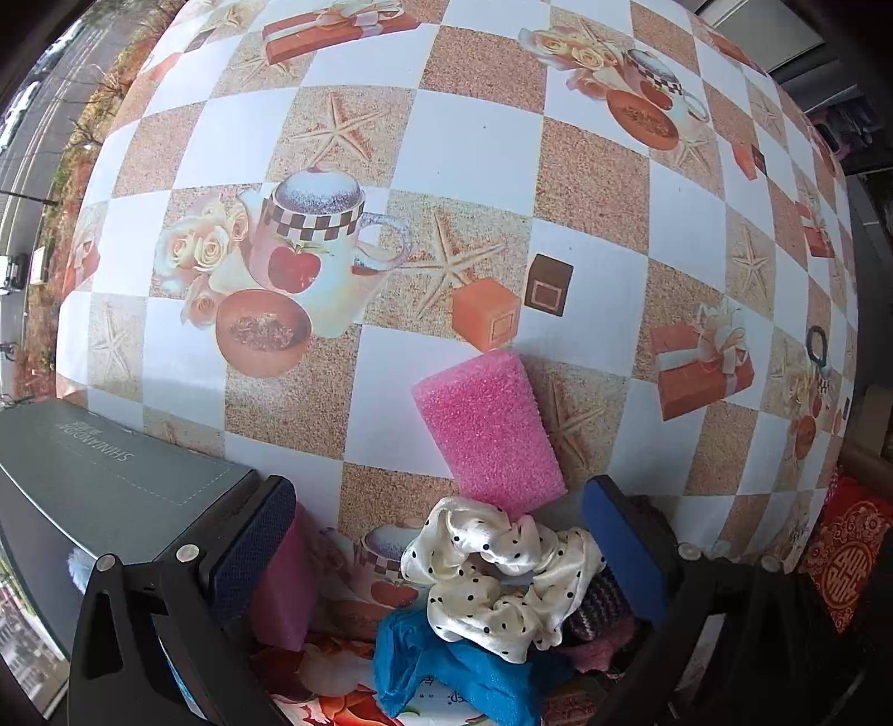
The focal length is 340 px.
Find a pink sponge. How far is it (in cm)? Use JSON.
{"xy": [491, 430], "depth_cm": 13.3}
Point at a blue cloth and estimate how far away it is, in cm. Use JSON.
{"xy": [447, 670], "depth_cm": 13.7}
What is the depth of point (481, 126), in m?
0.132
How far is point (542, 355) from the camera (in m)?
0.150
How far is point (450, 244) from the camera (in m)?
0.141
